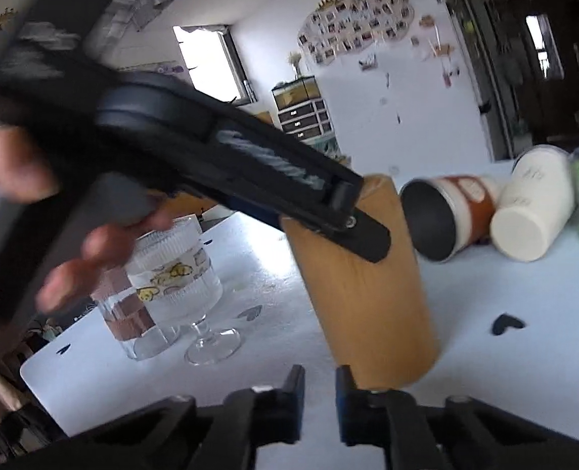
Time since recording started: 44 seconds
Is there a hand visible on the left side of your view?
Yes, there is.
distance camera pixel column 457, row 333
235 millimetres
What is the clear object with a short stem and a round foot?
It is a stemmed glass goblet with a patterned band around it.
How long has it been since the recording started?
It has been 44 seconds since the recording started.
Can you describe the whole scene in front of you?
A black gripper reaches over a pale tabletop towards a tan, tapered object, with clear glassware on the left and cups lying on their sides on the right. Behind the table are a pale wall with decorations, a small set of drawers and a bright window.
what depth is the tumbler near column 133, row 329 at
360 millimetres
